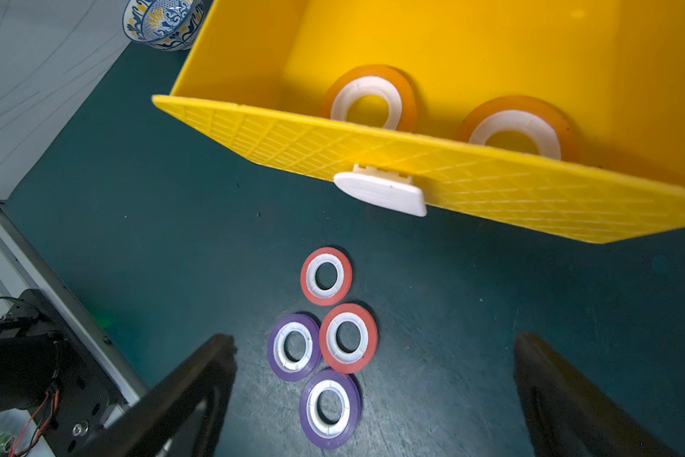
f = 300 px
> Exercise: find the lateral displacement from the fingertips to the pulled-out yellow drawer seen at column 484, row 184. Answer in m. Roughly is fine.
Right: 0.05 metres
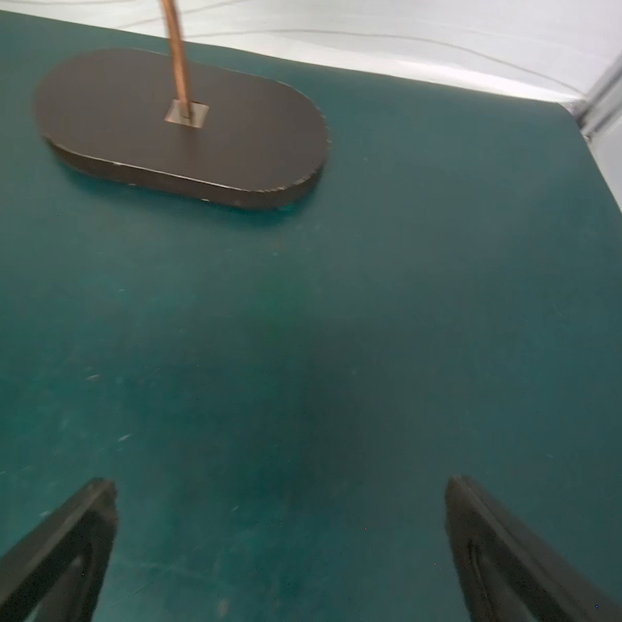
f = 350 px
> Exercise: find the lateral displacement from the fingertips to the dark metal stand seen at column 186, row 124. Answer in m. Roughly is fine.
Left: 0.07 metres
